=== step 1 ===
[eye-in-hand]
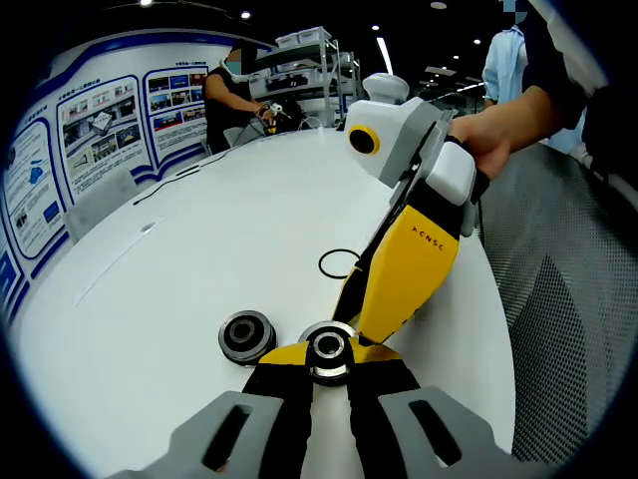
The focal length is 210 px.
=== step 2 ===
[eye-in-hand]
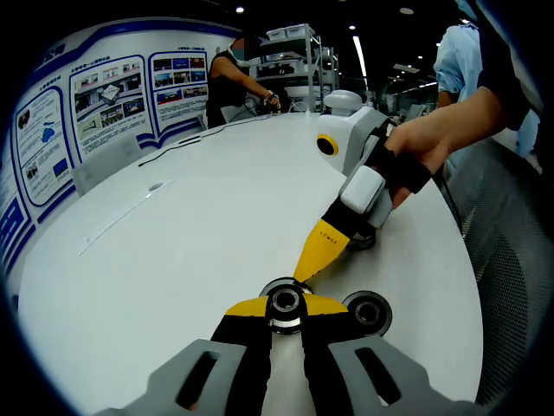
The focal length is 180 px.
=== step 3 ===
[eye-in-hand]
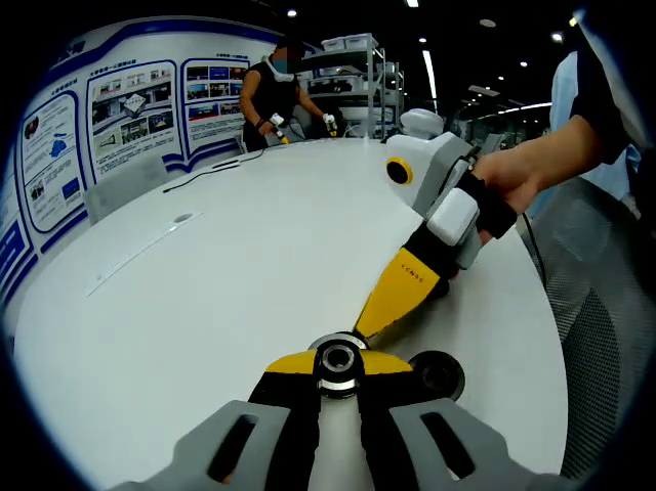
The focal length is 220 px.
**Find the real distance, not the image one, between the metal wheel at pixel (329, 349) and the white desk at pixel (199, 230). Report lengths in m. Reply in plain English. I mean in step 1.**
The distance separating the metal wheel at pixel (329, 349) and the white desk at pixel (199, 230) is roughly 0.29 meters.

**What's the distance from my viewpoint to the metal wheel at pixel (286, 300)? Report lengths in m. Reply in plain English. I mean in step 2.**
The estimated depth of the metal wheel at pixel (286, 300) from the camera is 0.12 meters.

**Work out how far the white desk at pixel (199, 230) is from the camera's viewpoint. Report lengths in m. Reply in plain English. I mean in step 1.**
The distance between the lens and the white desk at pixel (199, 230) is 0.30 meters.

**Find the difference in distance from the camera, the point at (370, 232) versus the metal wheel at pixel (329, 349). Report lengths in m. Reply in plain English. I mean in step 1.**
Seen from the camera, the point at (370, 232) lies further off than the metal wheel at pixel (329, 349) by about 0.13 meters.

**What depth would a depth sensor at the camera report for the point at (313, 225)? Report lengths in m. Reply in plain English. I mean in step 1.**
The point at (313, 225) appears at a camera distance of 0.28 meters.

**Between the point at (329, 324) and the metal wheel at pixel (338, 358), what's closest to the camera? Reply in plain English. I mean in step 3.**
From the camera's viewpoint, the closer of the point at (329, 324) and the metal wheel at pixel (338, 358) is the metal wheel at pixel (338, 358).

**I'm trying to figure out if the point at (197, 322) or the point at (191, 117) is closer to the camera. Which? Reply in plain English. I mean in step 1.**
Out of the point at (197, 322) and the point at (191, 117), closest to the camera is the point at (197, 322).

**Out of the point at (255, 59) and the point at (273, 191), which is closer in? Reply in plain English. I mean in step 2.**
Of the point at (255, 59) and the point at (273, 191), the shallower in depth is the point at (273, 191).

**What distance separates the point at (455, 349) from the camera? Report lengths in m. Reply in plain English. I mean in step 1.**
The camera is separated from the point at (455, 349) by 0.12 meters.

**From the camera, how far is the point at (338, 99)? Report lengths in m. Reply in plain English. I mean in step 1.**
As far as I can tell, the point at (338, 99) is 2.47 meters from the camera.

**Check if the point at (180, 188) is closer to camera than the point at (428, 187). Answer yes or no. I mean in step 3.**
No.

